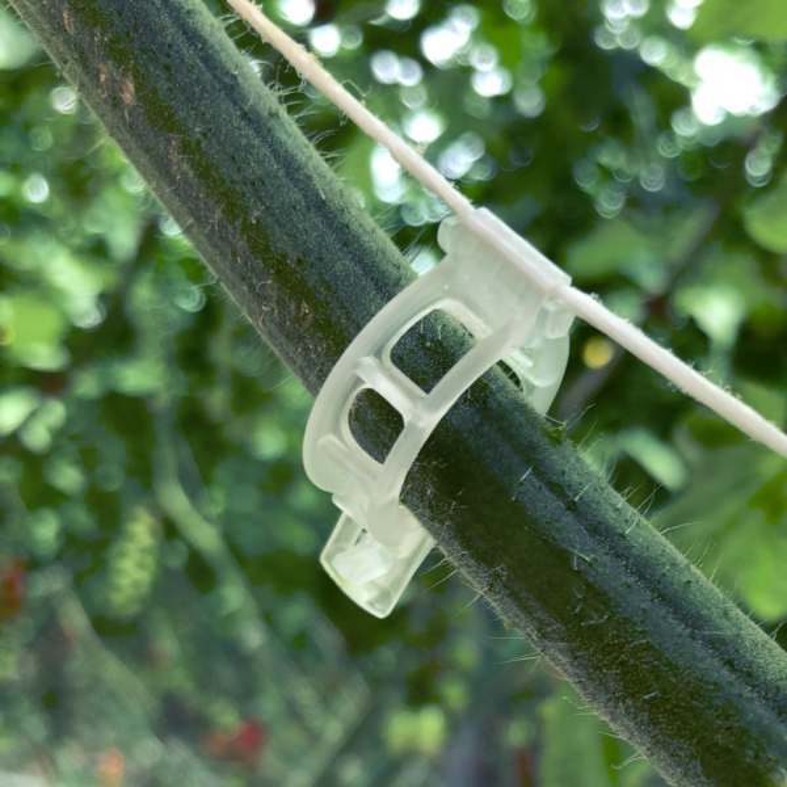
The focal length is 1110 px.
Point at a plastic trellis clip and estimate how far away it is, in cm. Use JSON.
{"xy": [500, 331], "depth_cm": 9.2}
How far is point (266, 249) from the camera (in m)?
0.101
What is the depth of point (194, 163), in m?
0.102
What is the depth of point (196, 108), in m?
0.102
